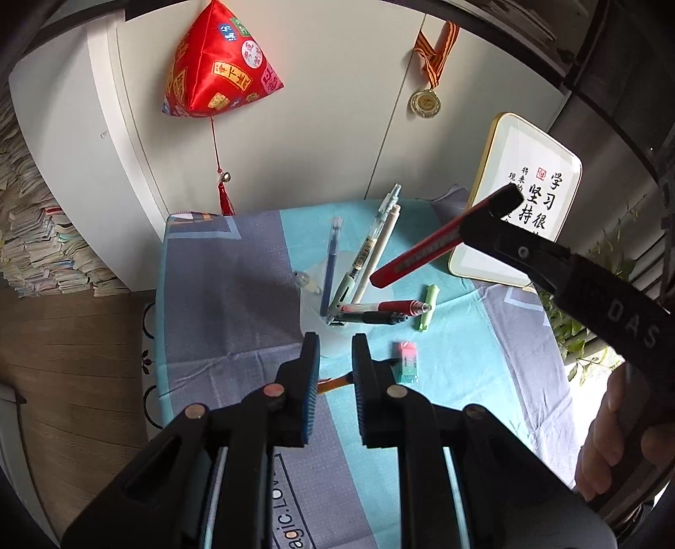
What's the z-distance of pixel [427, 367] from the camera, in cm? 28.1
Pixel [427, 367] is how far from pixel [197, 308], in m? 0.280
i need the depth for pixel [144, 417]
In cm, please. 56.2
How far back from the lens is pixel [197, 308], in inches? 10.5
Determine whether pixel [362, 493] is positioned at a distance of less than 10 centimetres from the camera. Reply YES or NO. NO
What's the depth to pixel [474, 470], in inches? 1.8
